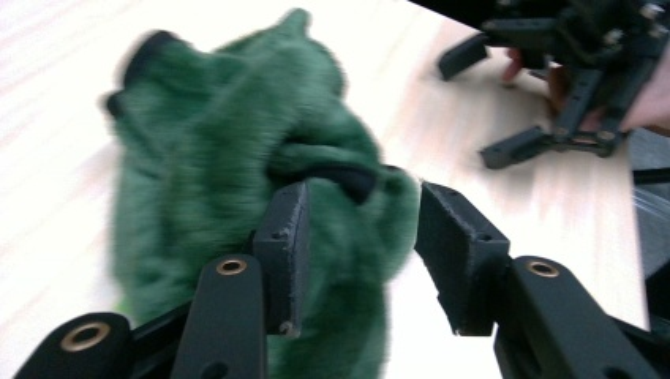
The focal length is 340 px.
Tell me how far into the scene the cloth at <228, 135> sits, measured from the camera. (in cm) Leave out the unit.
13.2
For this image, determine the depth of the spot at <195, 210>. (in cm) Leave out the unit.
12.7
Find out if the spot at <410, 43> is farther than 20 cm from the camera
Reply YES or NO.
YES.
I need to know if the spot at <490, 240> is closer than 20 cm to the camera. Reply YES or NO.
YES.
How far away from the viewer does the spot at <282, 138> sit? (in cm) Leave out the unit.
13.5
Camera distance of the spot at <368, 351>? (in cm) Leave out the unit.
13.4
